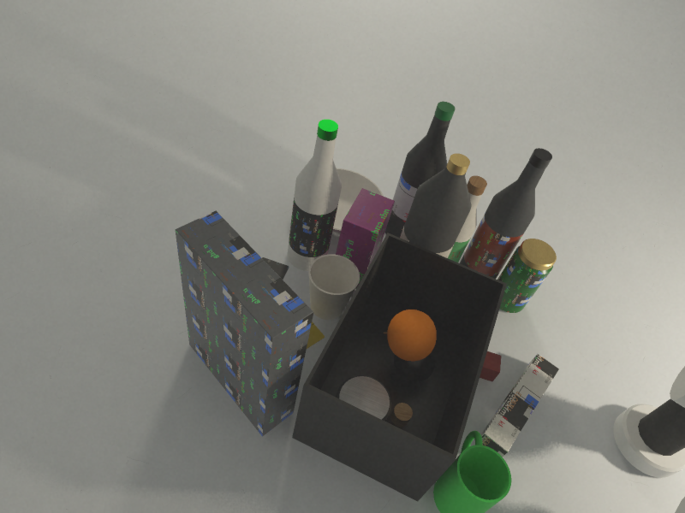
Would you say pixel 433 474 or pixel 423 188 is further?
pixel 423 188

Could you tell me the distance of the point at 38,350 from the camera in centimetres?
80.0

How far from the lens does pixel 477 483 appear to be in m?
0.763

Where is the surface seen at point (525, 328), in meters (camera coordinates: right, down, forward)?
(0.338, 0.134, 0.974)

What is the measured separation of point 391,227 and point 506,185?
0.365 metres

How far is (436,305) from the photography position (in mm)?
902

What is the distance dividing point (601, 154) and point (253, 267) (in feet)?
3.730

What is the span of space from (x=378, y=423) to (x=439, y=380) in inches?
10.43

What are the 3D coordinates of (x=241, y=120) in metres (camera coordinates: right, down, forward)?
(-0.240, -0.323, 1.243)

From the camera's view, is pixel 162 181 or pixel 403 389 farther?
pixel 162 181

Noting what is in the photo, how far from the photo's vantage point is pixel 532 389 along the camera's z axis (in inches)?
33.44

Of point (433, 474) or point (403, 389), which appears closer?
point (433, 474)

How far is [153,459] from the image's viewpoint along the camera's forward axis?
72.6 centimetres

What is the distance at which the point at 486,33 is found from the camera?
1746 mm

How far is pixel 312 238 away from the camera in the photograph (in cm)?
91.2

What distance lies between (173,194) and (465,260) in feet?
1.937

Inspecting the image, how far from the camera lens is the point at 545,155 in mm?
817

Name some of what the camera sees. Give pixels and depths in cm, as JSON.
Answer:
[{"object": "bottle", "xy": [420, 167], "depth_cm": 92.0}, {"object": "cup", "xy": [332, 280], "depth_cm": 93.2}, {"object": "box", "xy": [364, 229], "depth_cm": 85.8}]
